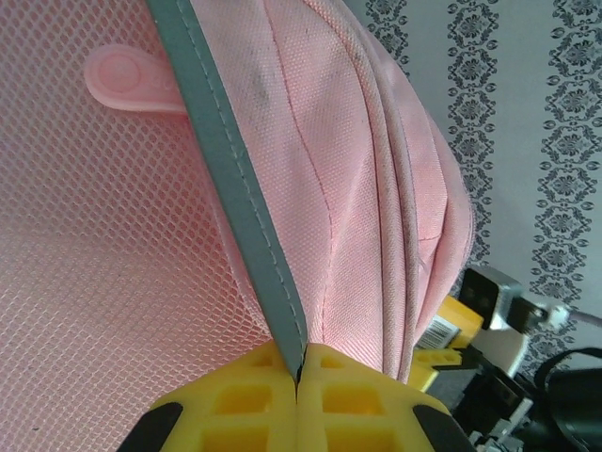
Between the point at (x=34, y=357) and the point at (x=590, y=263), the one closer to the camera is the point at (x=34, y=357).
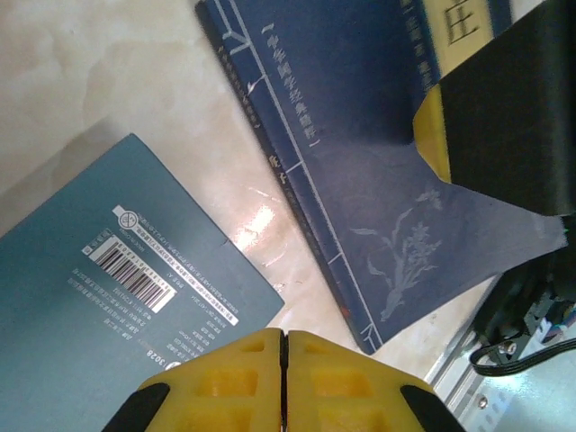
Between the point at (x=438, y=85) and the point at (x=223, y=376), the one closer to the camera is the point at (x=223, y=376).
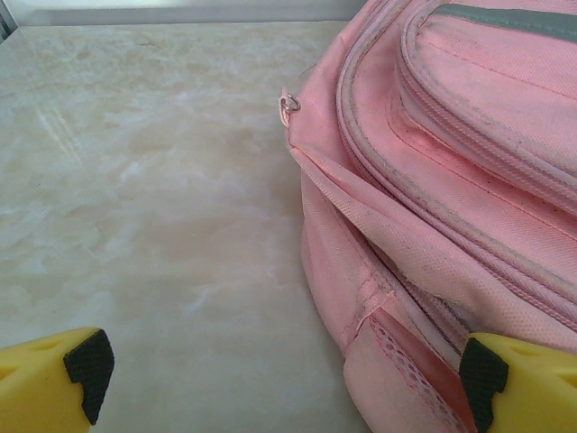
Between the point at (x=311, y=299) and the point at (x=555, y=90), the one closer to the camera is the point at (x=555, y=90).
